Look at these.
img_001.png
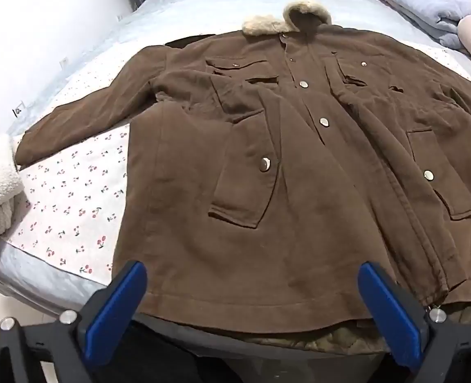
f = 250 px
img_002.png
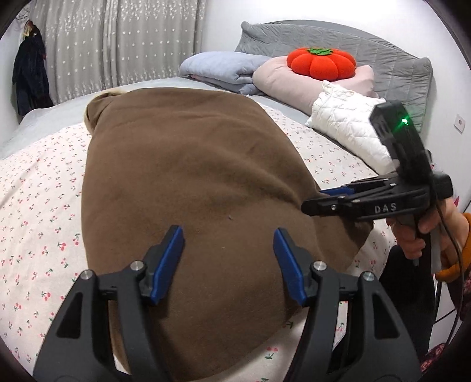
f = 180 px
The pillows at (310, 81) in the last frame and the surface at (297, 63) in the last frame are 14 cm apart.
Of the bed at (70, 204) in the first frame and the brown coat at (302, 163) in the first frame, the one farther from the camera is the bed.
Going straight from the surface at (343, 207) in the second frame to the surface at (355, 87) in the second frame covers 78 cm.
